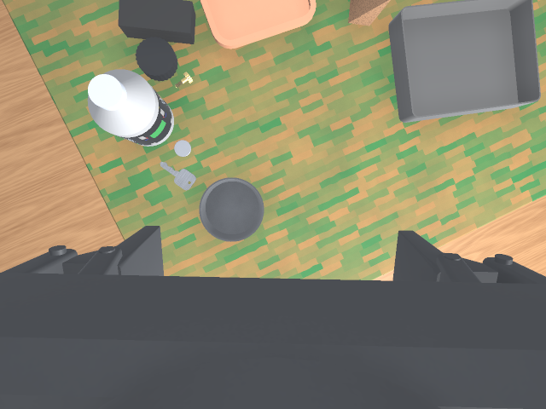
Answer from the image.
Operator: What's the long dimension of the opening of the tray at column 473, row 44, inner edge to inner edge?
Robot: 7.1 inches.
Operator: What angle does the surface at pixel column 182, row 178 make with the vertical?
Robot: 90 degrees.
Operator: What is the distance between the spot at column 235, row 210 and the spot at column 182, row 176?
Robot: 3.3 inches.
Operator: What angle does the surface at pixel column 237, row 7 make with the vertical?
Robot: 90 degrees.
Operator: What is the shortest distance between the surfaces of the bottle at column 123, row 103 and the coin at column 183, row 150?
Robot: 0.5 inches.
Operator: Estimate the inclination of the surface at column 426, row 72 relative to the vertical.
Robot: 90 degrees.
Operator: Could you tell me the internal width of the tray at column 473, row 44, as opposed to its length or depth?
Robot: 5.5 inches.
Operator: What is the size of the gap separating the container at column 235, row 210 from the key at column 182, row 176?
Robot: 0.9 inches.
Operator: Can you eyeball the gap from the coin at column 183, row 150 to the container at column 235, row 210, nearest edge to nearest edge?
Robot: 2.1 inches.
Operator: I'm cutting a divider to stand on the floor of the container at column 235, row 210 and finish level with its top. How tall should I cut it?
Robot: 1.3 inches.
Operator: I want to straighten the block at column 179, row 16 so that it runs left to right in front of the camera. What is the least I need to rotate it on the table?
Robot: 4 degrees.
